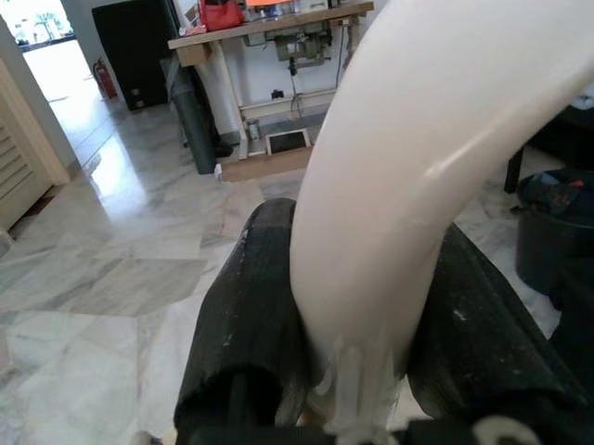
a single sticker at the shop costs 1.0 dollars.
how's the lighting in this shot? daylight, with bright glare on the floor
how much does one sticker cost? 1.0 dollars
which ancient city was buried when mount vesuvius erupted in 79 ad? pompeii was buried by the eruption.
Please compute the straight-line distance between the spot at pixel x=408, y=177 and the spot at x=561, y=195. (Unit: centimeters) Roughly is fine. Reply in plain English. About 113 centimetres, straight-line.
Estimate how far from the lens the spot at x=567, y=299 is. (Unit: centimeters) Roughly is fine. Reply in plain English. Roughly 84 centimetres from the viewpoint.
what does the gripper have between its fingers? a smooth, curved white object
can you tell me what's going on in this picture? a gripper with black fingers has a curved white object between them, in a room with a shiny marble-look floor and a workbench at the back.
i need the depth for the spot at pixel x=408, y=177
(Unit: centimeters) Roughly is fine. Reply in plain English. That's 7 centimetres.
